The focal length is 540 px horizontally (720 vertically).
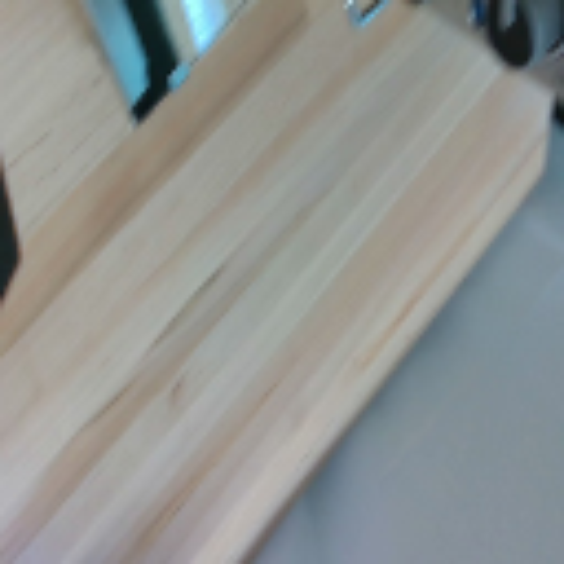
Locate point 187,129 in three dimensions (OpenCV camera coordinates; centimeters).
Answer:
(-5.6, -6.6, 32.1)

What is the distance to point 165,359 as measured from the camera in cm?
39.1

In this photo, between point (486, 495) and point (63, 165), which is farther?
point (486, 495)

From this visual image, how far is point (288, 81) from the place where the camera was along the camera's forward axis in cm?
35.4

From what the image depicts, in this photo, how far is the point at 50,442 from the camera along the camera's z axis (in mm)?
357

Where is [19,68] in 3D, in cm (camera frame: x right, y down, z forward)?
(-12.1, -7.3, 25.2)

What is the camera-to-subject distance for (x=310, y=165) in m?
0.402

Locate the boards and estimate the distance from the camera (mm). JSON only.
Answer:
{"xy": [266, 310], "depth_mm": 441}

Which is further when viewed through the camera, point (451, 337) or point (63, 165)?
point (451, 337)

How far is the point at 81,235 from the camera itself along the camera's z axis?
30.7cm

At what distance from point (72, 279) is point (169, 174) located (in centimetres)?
7.2

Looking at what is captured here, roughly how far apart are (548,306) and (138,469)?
0.526 meters

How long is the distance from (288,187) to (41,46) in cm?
18.6

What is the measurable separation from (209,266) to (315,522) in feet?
1.054

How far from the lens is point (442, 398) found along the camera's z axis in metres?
0.651

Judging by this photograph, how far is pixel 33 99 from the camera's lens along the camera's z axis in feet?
0.857

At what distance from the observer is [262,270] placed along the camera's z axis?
1.369 ft

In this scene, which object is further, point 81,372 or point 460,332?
point 460,332
